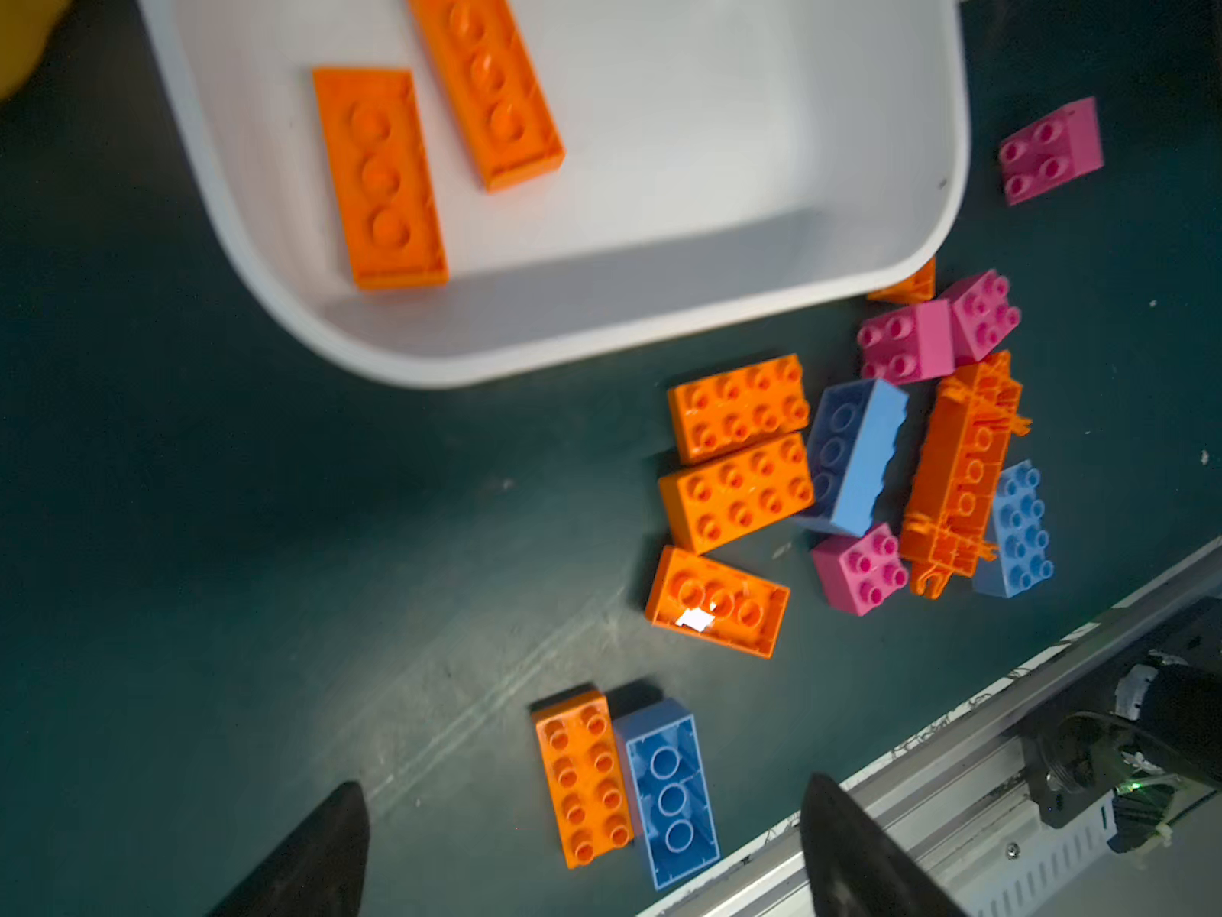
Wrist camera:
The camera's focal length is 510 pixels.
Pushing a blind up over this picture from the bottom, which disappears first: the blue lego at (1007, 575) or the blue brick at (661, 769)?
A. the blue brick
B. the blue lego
A. the blue brick
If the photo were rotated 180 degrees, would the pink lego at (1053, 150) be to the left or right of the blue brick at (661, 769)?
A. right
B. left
B. left
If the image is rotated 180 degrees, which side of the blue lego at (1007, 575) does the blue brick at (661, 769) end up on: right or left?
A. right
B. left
A. right
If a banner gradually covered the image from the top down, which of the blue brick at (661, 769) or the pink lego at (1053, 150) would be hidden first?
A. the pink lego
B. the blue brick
A. the pink lego
